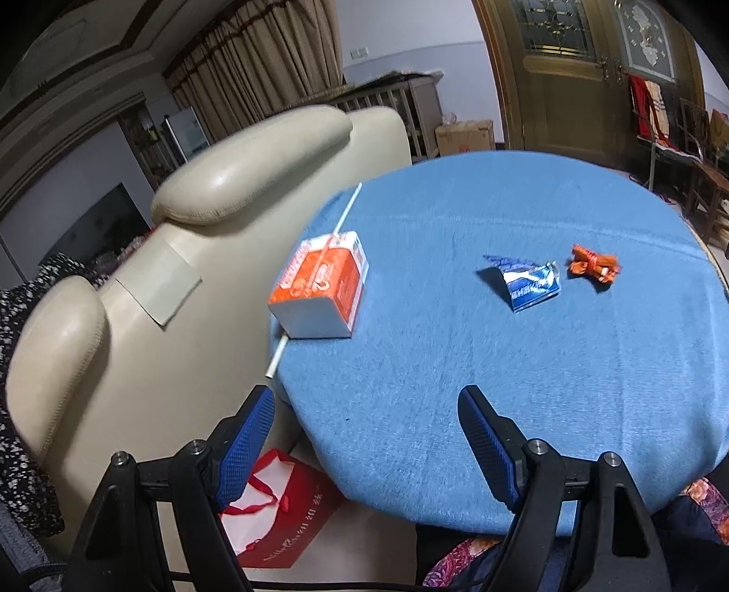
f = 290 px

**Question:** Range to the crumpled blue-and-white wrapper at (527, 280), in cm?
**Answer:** 28.7 cm

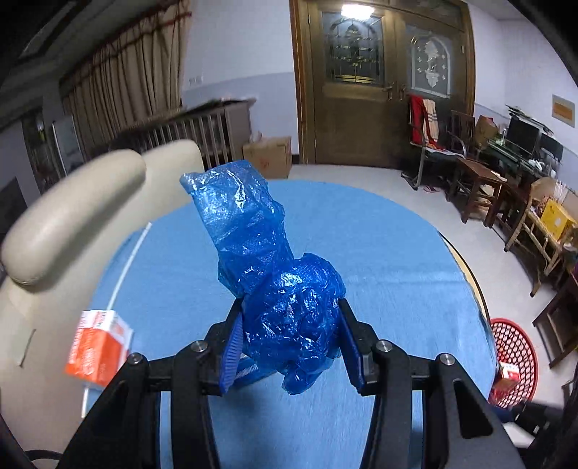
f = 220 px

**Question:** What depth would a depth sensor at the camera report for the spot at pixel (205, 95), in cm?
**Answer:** 214.8 cm

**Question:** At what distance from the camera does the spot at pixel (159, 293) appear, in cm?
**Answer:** 38.5 cm

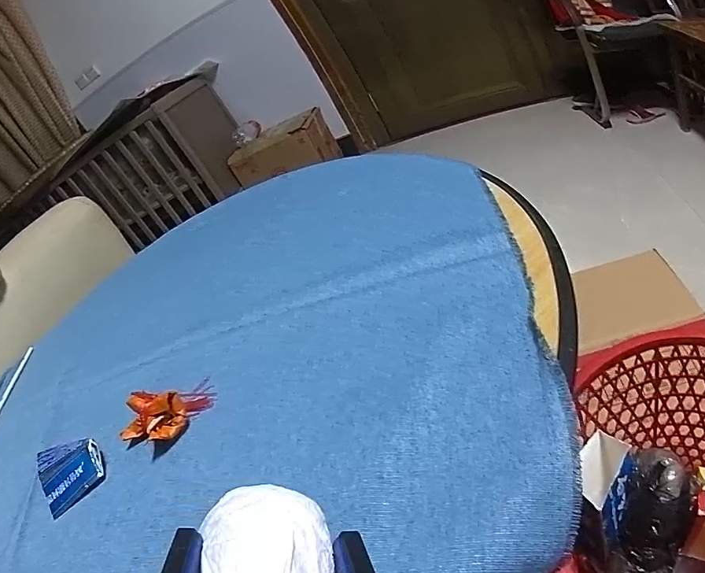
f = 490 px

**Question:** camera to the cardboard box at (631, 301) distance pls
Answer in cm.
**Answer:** 51.9 cm

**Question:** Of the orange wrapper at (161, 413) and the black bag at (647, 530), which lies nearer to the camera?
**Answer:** the black bag

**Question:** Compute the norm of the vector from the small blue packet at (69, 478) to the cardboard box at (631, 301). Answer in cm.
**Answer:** 64.1 cm

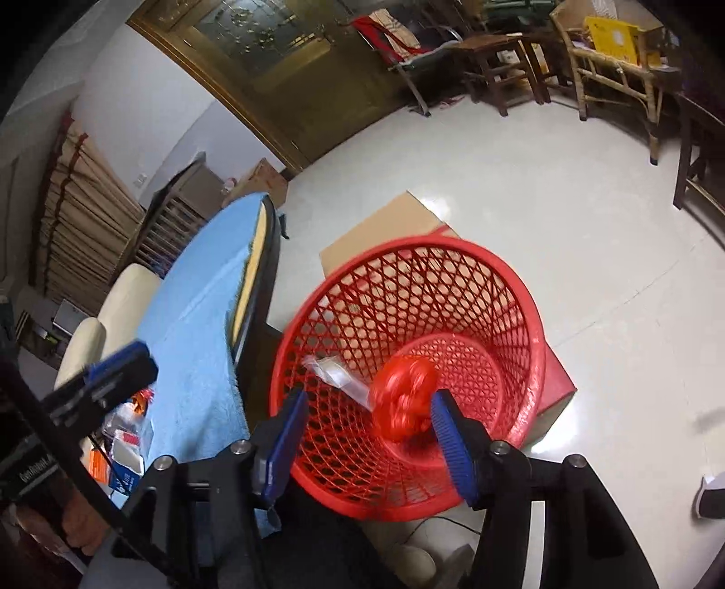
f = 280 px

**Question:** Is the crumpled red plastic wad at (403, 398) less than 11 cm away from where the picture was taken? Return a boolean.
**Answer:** false

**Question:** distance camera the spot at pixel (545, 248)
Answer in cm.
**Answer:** 76.4 cm

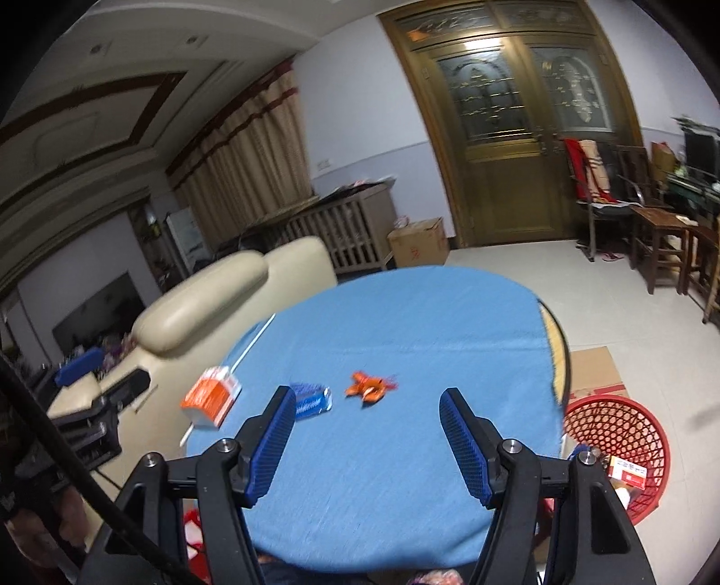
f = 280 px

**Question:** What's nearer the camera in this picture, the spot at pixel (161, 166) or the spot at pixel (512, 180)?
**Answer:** the spot at pixel (512, 180)

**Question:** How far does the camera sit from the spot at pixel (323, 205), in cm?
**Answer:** 226.9 cm

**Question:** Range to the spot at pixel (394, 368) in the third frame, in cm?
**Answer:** 32.6 cm

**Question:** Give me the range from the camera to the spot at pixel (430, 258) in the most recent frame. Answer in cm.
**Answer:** 241.7 cm

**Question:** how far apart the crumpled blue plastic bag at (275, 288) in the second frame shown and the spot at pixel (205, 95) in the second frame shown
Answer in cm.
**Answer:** 296.6 cm

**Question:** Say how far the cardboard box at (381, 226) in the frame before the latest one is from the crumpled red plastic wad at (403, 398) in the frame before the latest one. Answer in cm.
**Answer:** 36.8 cm

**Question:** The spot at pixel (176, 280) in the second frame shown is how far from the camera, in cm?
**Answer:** 41.0 cm

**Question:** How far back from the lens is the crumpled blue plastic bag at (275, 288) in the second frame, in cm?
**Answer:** 10.3 cm

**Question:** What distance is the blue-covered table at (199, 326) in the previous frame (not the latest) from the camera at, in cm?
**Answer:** 33.8 cm

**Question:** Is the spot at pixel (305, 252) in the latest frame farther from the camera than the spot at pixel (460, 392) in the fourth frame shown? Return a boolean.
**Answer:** true

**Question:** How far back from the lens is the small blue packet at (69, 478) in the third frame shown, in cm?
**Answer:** 35.4 cm

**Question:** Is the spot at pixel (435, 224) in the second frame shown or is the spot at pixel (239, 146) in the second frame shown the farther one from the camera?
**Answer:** the spot at pixel (239, 146) in the second frame shown

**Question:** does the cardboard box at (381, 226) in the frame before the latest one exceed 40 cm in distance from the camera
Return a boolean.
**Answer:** true

